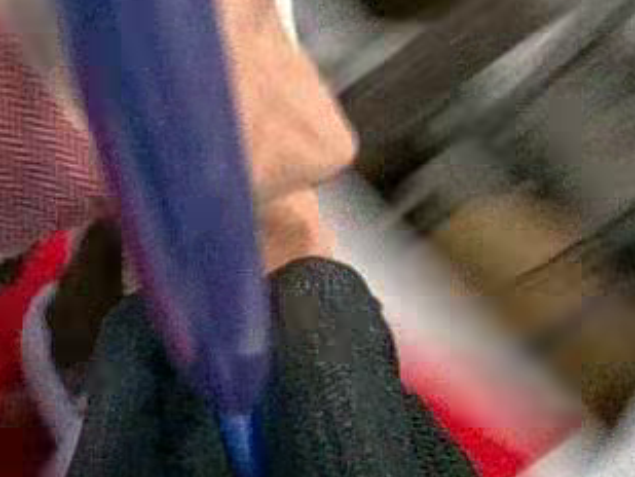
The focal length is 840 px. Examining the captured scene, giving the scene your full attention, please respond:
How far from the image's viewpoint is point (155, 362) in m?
0.07

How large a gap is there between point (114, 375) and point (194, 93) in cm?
2.8

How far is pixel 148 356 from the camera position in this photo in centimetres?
7.2

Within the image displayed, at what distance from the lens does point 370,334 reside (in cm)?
7.6

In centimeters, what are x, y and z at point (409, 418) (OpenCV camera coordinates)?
(0.7, 1.5, 7.0)

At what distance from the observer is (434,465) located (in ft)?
0.22

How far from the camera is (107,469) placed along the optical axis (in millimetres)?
62

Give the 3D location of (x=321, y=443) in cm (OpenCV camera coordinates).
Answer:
(0.0, 1.5, 6.3)

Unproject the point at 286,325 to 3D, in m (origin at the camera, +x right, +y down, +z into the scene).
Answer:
(-0.003, 0.008, 0.073)

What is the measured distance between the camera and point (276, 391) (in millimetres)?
69

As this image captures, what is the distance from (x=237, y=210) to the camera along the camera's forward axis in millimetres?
63

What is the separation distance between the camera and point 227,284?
65 mm

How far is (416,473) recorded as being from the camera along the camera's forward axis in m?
0.06
